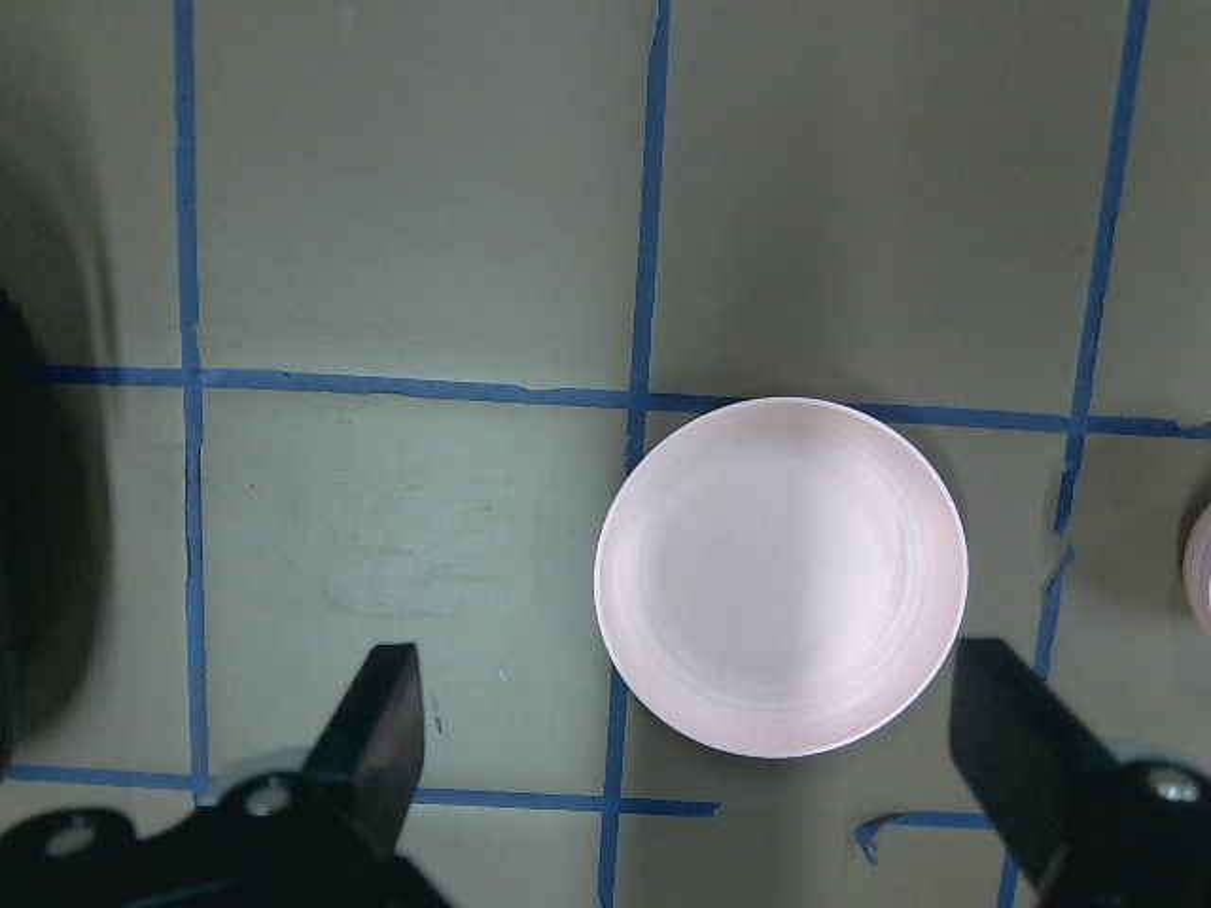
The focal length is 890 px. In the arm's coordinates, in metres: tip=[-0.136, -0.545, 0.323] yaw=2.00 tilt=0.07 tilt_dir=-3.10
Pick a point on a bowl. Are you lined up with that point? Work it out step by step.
Bowl: at (780, 574)
Going straight down, the gripper lands at: (639, 439)
Gap right in the picture ≈ 0.077 m
Gap up in the picture ≈ -0.077 m
Picture right, in the arm's axes = (cos(yaw), sin(yaw)) = (cos(2.00), sin(2.00)) = (-0.416, 0.909)
Picture up, in the arm's axes = (-sin(yaw), cos(yaw)) = (-0.909, -0.416)
Move = gap right × picture right + gap up × picture up = 0.077 × (-0.416, 0.909) + (-0.077) × (-0.909, -0.416) = (0.038, 0.102) m
New position = tip + move = (-0.136, -0.545) + (0.038, 0.102) = (-0.098, -0.443) m
Length of the move = √(0.038² + 0.102²) = 0.109 m
Lined up (within 0.02 m)? 0.109 ≥ 0.02, so no
